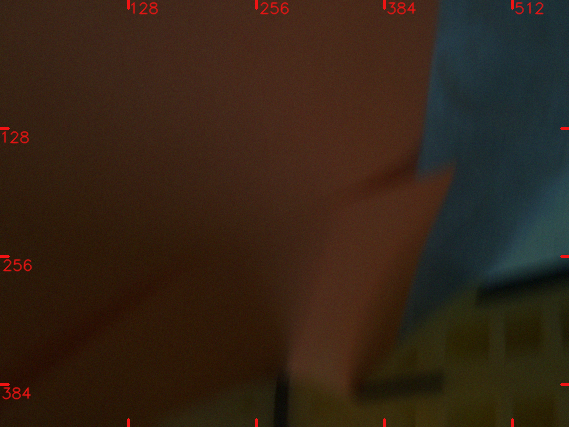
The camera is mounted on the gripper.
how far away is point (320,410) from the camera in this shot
7.7 centimetres
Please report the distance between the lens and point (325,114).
6.9 centimetres
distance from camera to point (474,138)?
11.0 centimetres
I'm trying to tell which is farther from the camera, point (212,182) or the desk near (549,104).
the desk near (549,104)
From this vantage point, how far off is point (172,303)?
6.4 centimetres
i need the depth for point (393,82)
7.6 centimetres
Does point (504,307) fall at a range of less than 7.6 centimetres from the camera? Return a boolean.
false
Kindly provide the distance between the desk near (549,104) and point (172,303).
11.6 centimetres
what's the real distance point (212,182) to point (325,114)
1.9 centimetres
